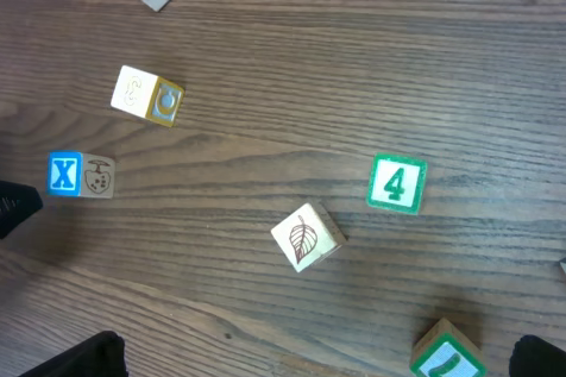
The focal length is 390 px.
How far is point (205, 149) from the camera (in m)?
0.277
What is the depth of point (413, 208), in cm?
20.8
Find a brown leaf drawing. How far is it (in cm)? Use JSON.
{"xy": [302, 237], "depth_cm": 22.4}
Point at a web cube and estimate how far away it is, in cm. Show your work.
Position in the image: (146, 96)
Edges: (140, 117), (154, 75)
Size in the image = sqrt((154 - 140)^2 + (117 - 75)^2) = 44 px
True size ≈ 2.9 cm
Depth = focal length * true size / size in the image = 390 * 2.9 / 44 = 25.7 cm
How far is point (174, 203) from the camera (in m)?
0.282
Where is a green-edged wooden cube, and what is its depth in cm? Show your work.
Position in the image: (397, 171)
Edges: (391, 209), (401, 156)
Size in the image = sqrt((401 - 391)^2 + (209 - 156)^2) = 54 px
True size ≈ 2.9 cm
Depth = focal length * true size / size in the image = 390 * 2.9 / 54 = 20.9 cm
